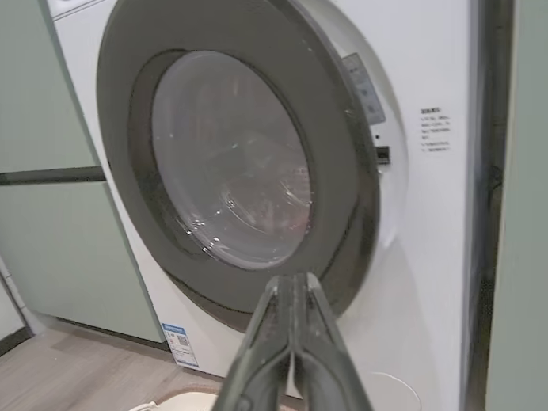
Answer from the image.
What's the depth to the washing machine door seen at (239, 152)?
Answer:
585 mm
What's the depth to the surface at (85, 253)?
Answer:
883 mm
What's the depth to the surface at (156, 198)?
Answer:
664 mm
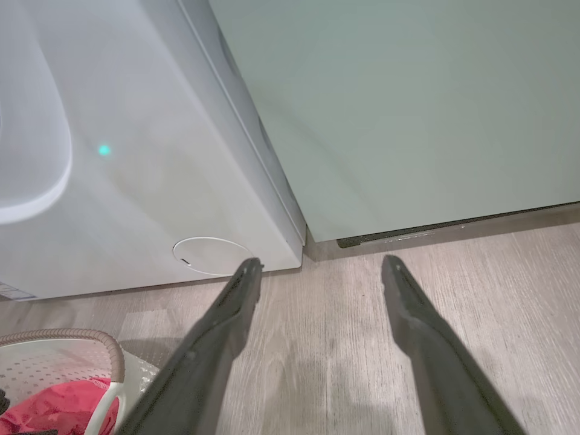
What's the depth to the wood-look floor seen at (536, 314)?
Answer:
335 mm
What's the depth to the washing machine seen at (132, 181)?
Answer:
309 mm
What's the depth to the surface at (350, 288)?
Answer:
435 mm
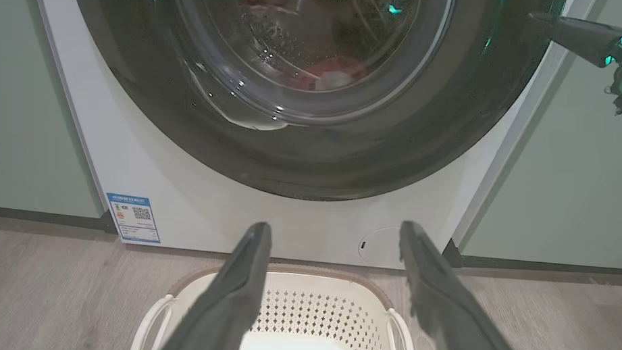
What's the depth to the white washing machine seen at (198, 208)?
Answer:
584 mm
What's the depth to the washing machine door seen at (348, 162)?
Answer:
460 mm
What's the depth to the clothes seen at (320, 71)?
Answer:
445 mm
